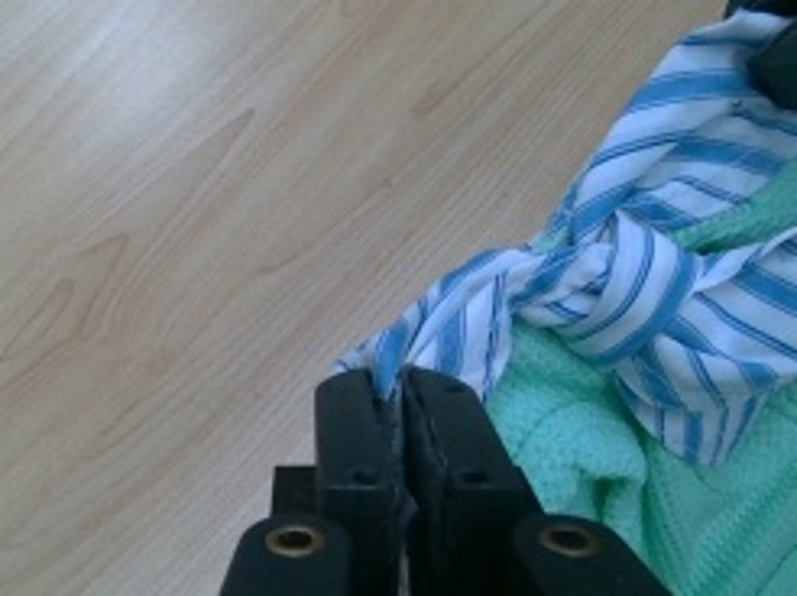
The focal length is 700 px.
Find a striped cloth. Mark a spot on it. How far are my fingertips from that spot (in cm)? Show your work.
Where the fingertips would meet: pixel (378, 429), depth: about 11.2 cm
Striped cloth: pixel (711, 325), depth: about 10.1 cm
Ahead = object depth - fingertip depth = 10.1 - 11.2 = -1.1 cm
Right of the fingertips: about 4.7 cm
Down from the fingertips: about -1.6 cm
Distance = sqrt(ahead^2 + right^2 + down^2) = sqrt((-1.1)^2 + 4.7^2 + (-1.6)^2) = 5.1 cm
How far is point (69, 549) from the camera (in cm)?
20.2
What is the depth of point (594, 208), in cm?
10.1
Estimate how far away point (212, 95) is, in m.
0.272
